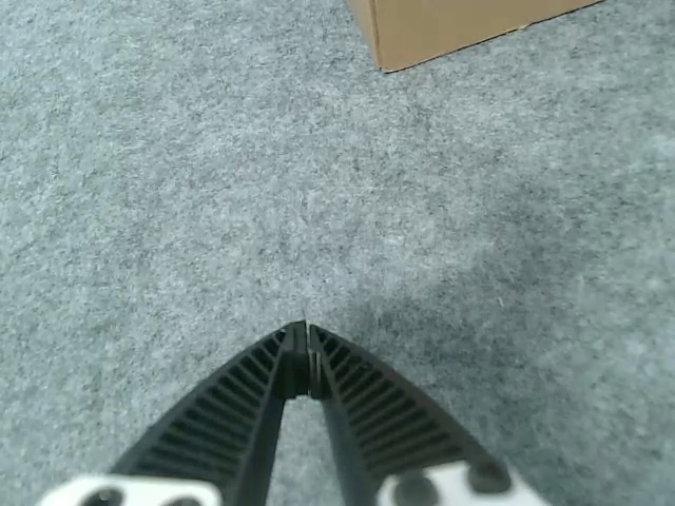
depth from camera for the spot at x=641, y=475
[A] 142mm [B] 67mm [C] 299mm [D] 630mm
A
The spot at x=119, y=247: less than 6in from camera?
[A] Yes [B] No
B
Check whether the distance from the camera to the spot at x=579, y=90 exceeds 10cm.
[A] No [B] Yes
B
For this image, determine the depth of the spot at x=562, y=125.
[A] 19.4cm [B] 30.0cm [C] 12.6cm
A
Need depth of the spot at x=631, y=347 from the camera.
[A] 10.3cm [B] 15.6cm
B
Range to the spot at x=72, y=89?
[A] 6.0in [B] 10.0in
B
